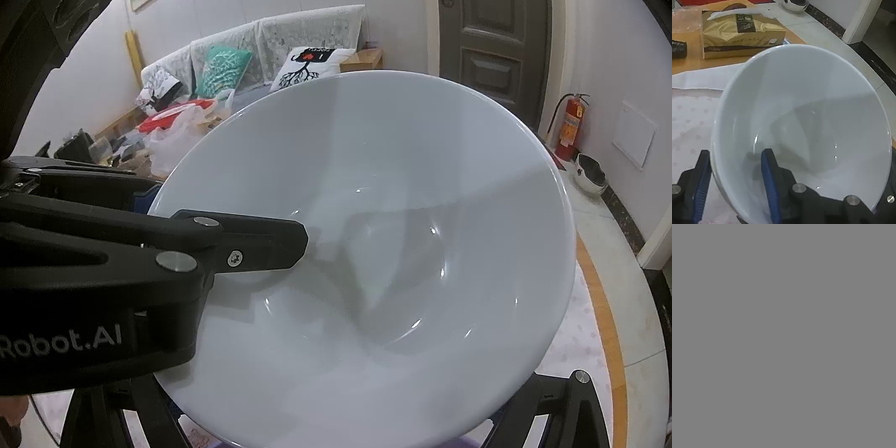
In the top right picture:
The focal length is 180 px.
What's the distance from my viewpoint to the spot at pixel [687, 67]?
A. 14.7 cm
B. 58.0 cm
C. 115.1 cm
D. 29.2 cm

D. 29.2 cm

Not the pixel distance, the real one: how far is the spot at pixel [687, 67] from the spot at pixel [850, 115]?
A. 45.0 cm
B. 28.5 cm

B. 28.5 cm

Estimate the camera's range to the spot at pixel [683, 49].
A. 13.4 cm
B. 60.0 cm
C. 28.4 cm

C. 28.4 cm

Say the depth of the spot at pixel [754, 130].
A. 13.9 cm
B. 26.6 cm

A. 13.9 cm

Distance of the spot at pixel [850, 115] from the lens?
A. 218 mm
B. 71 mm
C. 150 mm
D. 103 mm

C. 150 mm

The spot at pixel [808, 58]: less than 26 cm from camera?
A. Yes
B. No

A. Yes

